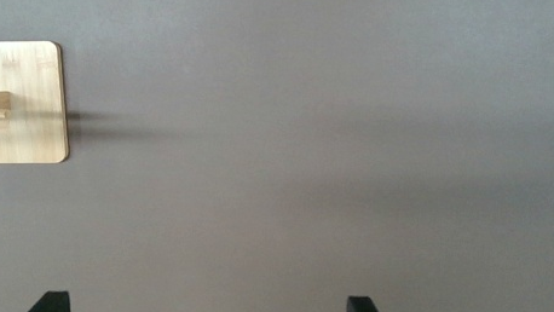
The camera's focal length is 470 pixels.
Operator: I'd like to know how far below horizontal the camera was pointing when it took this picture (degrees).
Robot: 78
